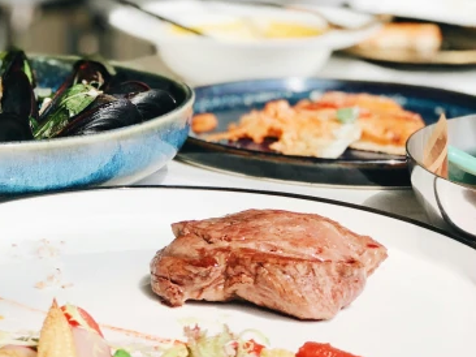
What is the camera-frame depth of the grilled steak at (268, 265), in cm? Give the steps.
Edges: (158, 251), (372, 274)
Physical size across the view ≈ 9.9 cm
Size in the image = √((372 − 158)² + (274 − 251)²) = 215 px
Focal length ≈ 1190 px
Depth = focal length × physical size ÷ size in the image = 1190 × 9.9 ÷ 215 = 54.8 cm
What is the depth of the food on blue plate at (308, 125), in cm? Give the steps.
Edges: (191, 124), (425, 124)
Physical size across the view ≈ 16.6 cm
Size in the image = 425 − 191 = 234 px
Depth = focal length × physical size ÷ size in the image = 1190 × 16.6 ÷ 234 = 84.4 cm
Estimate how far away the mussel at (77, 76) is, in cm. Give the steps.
Edges: (41, 113), (110, 78)
Physical size across the view ≈ 5.1 cm
Size in the image = √((110 − 41)² + (113 − 78)²) = 77 px
Depth = focal length × physical size ÷ size in the image = 1190 × 5.1 ÷ 77 = 78.8 cm
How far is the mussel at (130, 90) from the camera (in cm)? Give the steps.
Edges: (105, 90), (149, 88)
Physical size across the view ≈ 2.8 cm
Size in the image = √((149 − 105)² + (90 − 88)²) = 44 px
Depth = focal length × physical size ÷ size in the image = 1190 × 2.8 ÷ 44 = 75.7 cm
